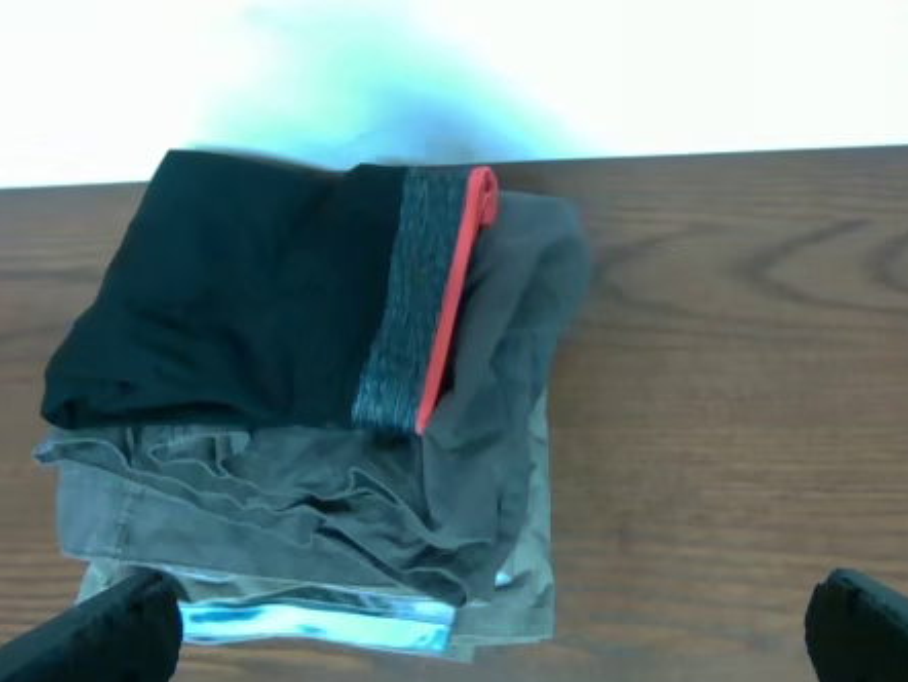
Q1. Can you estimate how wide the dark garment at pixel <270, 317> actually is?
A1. 203 millimetres.

